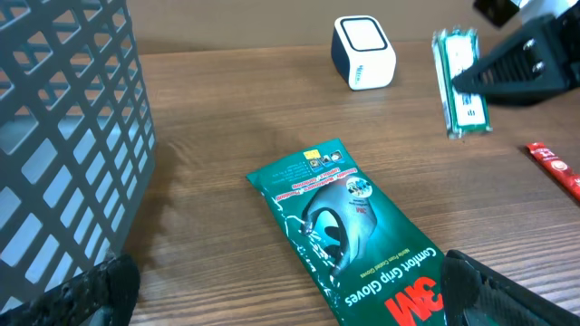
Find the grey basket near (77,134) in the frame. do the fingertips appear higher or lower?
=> lower
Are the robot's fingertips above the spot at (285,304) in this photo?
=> yes
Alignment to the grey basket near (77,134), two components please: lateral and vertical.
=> 14.1 cm to the left; 0.5 cm up
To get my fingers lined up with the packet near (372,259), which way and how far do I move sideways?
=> 8.0 cm to the right
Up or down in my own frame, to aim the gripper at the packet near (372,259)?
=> down
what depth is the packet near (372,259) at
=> 28.9 cm
